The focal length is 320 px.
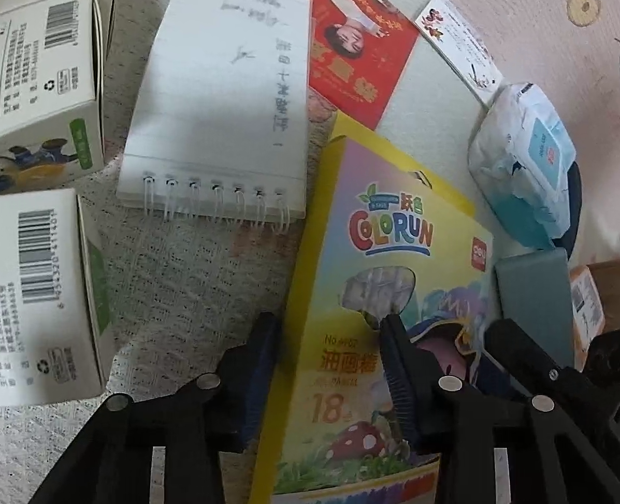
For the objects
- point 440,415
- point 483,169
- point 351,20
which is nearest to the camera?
point 440,415

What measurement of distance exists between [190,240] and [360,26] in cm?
16.5

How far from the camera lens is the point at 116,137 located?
9.6 cm

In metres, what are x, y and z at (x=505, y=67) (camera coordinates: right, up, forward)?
(0.210, 0.203, 0.255)

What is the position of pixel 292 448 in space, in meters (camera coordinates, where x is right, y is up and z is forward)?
(-0.008, -0.072, 0.101)

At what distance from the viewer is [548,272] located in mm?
177

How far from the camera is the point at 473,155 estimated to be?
0.196 metres

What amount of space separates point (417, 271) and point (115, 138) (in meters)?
0.139

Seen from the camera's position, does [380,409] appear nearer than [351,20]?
Yes

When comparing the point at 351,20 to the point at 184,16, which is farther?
the point at 351,20

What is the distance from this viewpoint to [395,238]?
13.4 centimetres

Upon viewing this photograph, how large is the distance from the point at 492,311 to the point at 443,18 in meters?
0.245

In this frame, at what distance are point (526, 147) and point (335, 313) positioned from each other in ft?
0.656

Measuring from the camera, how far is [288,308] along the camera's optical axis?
116 mm

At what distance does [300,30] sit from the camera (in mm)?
128

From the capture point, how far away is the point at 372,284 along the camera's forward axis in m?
0.125

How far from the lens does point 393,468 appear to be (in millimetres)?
123

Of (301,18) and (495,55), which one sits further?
(495,55)

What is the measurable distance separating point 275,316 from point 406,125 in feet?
0.434

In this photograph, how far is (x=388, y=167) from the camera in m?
0.135

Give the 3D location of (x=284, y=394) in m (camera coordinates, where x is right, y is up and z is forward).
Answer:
(-0.010, -0.051, 0.106)

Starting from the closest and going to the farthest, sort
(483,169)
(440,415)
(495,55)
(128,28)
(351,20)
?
(440,415)
(128,28)
(351,20)
(483,169)
(495,55)

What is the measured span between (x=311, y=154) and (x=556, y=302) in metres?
0.193
